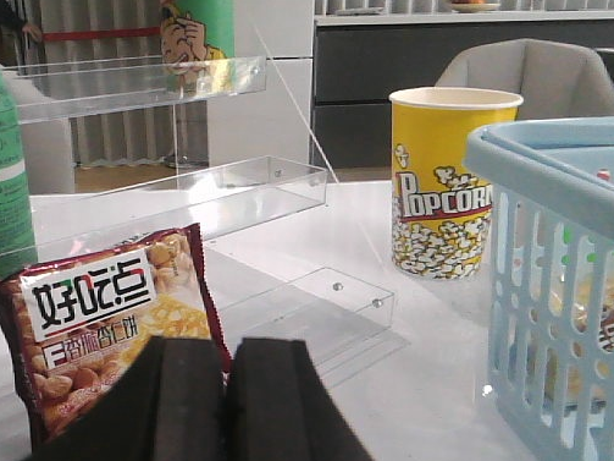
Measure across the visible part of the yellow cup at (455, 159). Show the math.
Real size: about 19.7 cm
Edge pixels: (455, 88), (455, 278)
Apparent size = 278 - 88 = 190 px
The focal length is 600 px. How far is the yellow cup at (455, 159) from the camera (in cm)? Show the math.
Depth = focal length * real size / apparent size = 600 * 19.7 / 190 = 62.2 cm
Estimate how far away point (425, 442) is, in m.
0.39
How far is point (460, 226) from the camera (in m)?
0.58
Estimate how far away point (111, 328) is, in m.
0.36
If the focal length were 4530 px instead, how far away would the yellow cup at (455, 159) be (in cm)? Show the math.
Depth = focal length * real size / apparent size = 4530 * 19.7 / 190 = 469.7 cm
